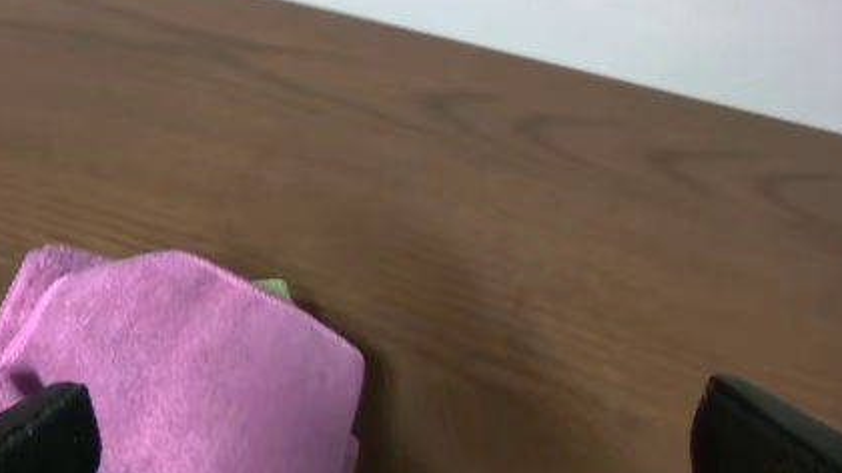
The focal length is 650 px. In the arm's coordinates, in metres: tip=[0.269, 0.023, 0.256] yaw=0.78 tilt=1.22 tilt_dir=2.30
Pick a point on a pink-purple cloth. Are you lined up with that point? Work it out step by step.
Pink-purple cloth: at (215, 371)
Where the gripper would land, going straight down: below the image
Gap right in the image ~ -0.042 m
Gap up in the image ~ 0.081 m
Image right, in the arm's axes = (cos(yaw), sin(yaw)) = (cos(0.78), sin(0.78)) = (0.711, 0.703)
Image up, in the arm's axes = (-sin(yaw), cos(yaw)) = (-0.703, 0.711)
Move = gap right * image right + gap up * image up = -0.042 * (0.711, 0.703) + 0.081 * (-0.703, 0.711) = (-0.087, 0.028) m
Target = tip + move = (0.269, 0.023) + (-0.087, 0.028) = (0.182, 0.051) m
Length of the move = sqrt((-0.087)**2 + 0.028**2) = 0.091 m
Lined up (within 0.02 m)? 0.091 >= 0.02, so no
